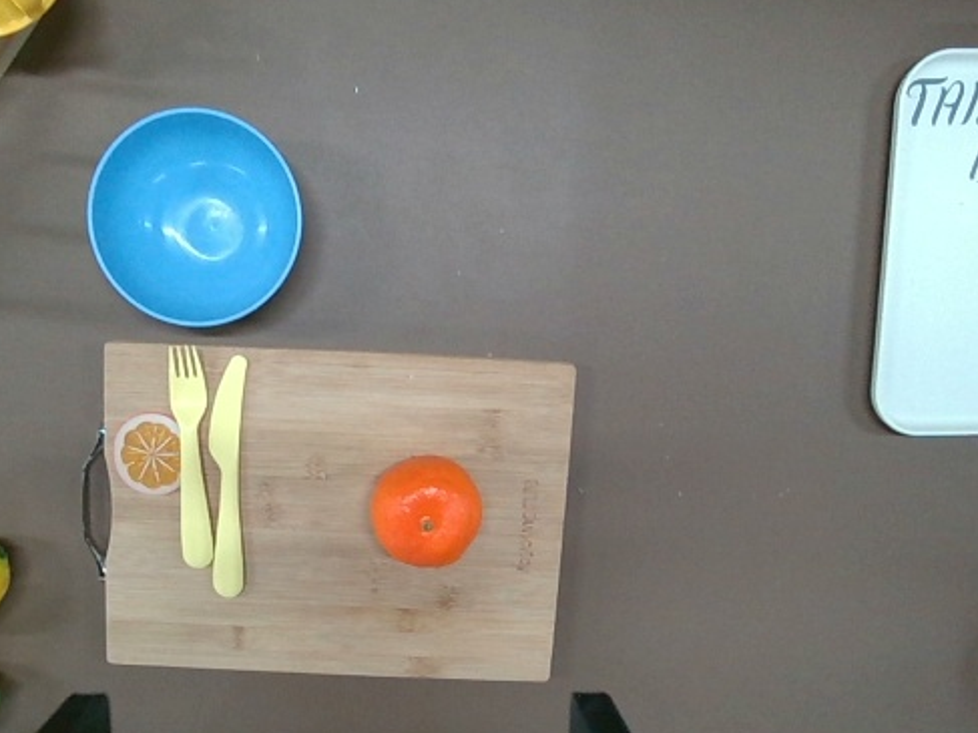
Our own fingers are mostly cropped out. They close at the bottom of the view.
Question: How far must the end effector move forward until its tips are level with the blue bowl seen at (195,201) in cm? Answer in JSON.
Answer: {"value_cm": 37.4}

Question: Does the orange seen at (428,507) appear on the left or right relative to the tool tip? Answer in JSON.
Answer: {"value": "right"}

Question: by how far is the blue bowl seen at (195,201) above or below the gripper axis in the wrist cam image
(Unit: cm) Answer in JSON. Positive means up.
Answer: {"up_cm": 17.4}

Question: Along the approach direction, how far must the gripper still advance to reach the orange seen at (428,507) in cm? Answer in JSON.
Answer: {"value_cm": 33.1}

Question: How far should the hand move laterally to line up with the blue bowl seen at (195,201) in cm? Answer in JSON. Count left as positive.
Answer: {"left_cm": 12.2}

